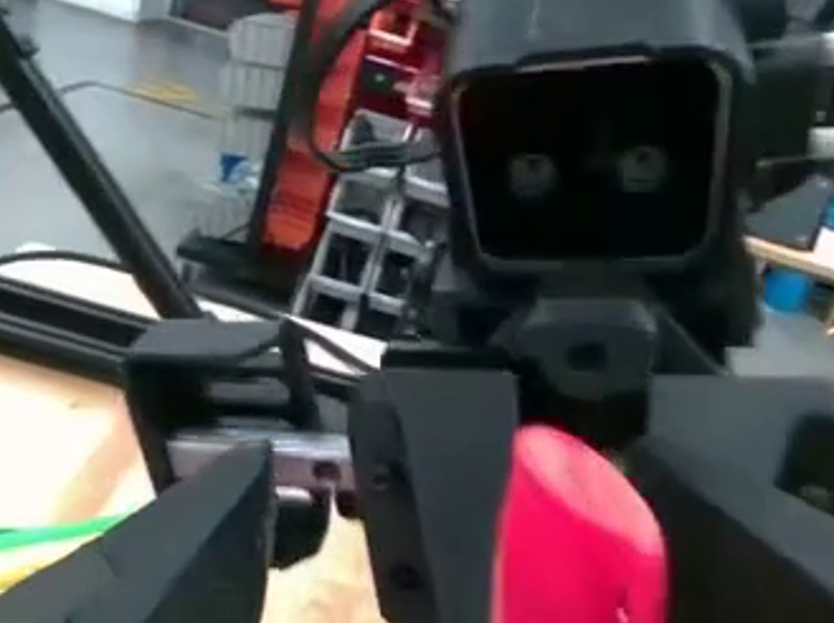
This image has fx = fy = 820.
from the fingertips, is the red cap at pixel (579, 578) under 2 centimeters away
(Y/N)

N

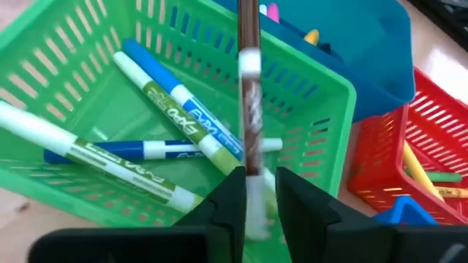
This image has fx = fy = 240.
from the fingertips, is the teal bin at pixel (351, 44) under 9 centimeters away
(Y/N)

N

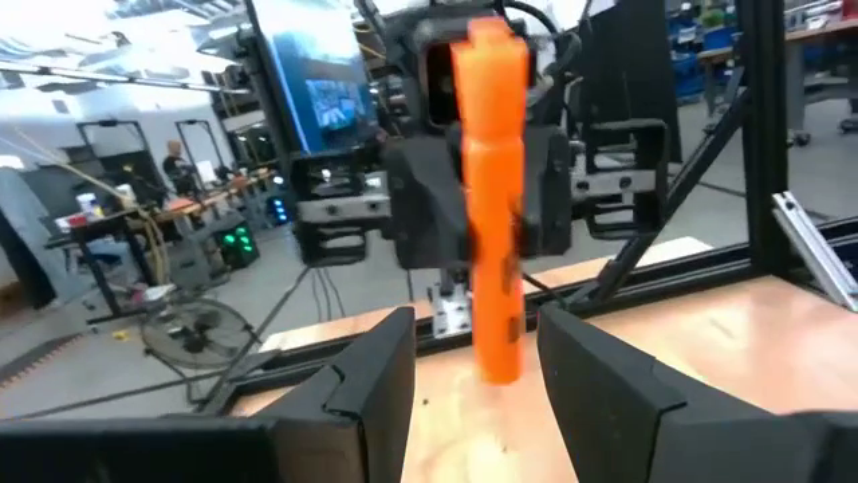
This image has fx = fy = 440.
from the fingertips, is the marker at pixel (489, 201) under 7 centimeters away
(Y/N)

Y

